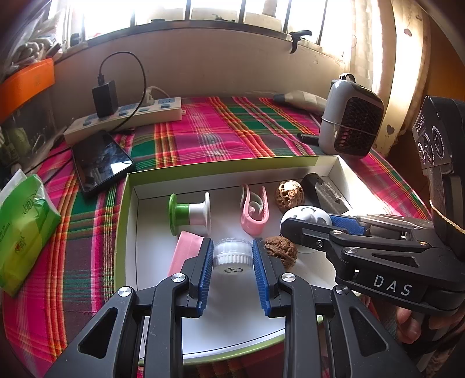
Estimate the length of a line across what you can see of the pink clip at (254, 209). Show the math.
Physical size ≈ 2.4 cm
Edge pixels: (241, 210), (268, 209)
Size in the image = √((268 - 241)² + (210 - 209)²) = 27 px
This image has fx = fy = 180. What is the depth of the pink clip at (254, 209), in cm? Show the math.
Distance = focal length × physical size / size in the image = 180 × 2.4 / 27 = 16.0 cm
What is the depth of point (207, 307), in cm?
10.8
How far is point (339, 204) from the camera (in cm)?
16.0
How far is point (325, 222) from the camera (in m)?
0.132
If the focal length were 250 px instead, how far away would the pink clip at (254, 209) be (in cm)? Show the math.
Distance = focal length × physical size / size in the image = 250 × 2.4 / 27 = 22.2 cm
